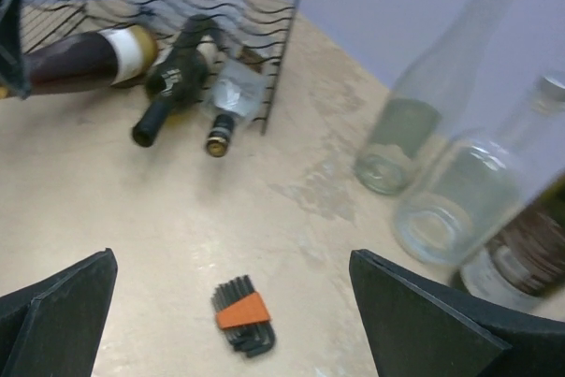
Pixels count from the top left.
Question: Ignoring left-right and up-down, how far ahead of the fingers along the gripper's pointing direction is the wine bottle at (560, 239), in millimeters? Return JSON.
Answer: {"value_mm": 113}

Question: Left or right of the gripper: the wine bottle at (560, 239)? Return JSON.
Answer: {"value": "right"}

